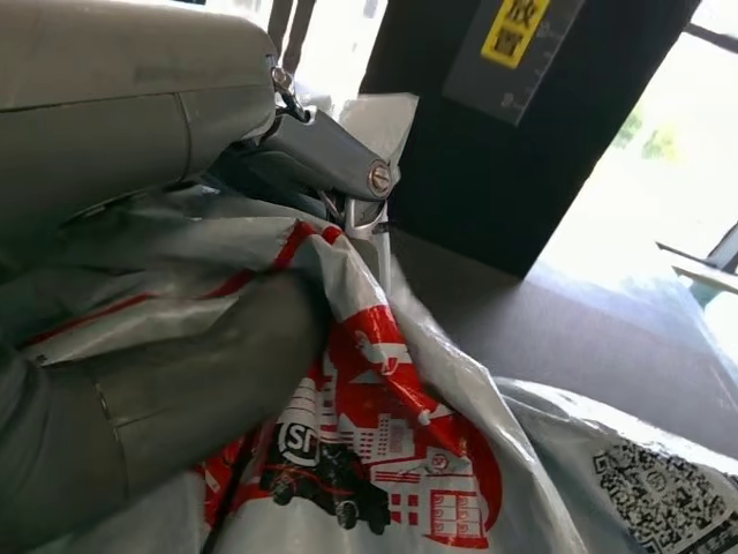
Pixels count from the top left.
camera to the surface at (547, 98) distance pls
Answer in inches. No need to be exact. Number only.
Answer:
12
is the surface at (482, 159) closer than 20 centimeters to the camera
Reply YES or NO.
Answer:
NO.
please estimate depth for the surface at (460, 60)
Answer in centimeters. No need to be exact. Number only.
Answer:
30
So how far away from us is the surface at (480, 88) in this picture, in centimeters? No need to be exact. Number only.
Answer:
30
